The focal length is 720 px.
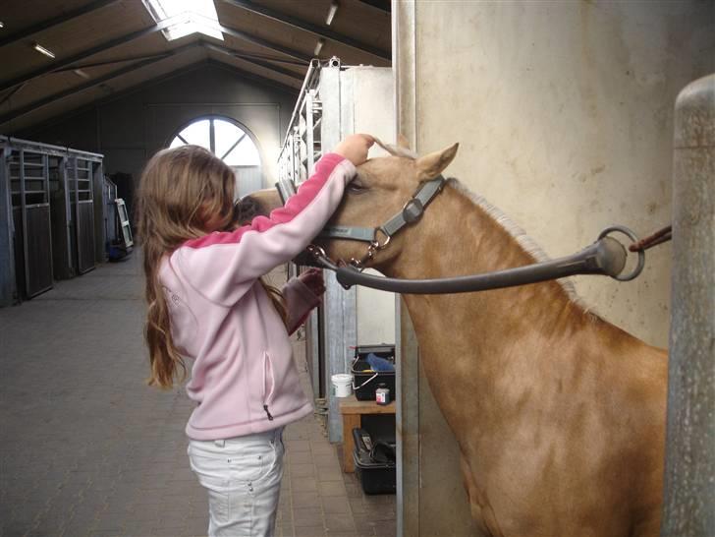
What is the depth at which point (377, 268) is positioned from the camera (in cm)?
204

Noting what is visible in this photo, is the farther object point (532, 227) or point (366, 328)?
point (366, 328)

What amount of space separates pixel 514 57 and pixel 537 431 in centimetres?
138

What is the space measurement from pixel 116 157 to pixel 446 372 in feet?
72.6

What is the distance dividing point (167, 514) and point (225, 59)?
62.6 ft

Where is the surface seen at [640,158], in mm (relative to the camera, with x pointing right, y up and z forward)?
(1045, 404, 2666)

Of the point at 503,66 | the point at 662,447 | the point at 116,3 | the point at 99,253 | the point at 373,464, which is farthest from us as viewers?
the point at 99,253

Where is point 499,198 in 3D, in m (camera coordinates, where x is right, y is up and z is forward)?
(0.52, 0.25, 2.62)

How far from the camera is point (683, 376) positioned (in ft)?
3.10

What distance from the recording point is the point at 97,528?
12.2 feet

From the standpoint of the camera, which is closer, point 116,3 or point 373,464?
point 373,464

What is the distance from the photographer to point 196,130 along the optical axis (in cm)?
2302

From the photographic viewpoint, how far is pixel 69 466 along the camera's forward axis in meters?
4.61

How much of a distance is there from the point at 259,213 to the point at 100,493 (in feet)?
9.20

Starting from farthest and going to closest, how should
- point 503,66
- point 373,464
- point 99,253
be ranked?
point 99,253 → point 373,464 → point 503,66

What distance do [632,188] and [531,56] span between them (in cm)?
61

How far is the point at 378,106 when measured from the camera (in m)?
4.57

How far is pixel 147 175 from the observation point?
2.05 metres

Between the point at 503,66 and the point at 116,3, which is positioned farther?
the point at 116,3

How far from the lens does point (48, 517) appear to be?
386cm

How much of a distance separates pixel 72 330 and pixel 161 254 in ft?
25.1

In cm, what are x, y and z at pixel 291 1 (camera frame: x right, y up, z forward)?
(-108, 435, 1180)

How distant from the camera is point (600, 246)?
161cm
